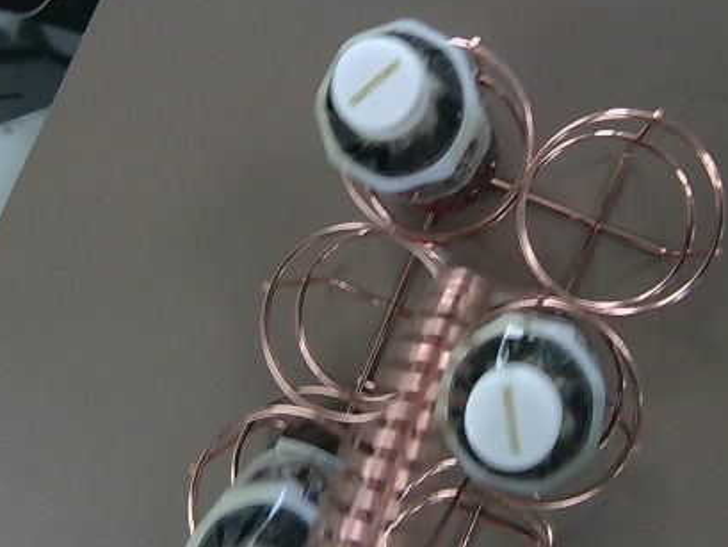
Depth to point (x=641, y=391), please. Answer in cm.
44.6 centimetres.
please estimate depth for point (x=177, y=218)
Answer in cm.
47.7 centimetres.
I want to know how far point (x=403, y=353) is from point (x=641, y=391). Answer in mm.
157 millimetres.
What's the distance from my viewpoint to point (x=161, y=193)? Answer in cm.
47.8 centimetres.
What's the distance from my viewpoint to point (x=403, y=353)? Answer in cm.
36.9 centimetres.
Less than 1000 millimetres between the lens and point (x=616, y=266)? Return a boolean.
True
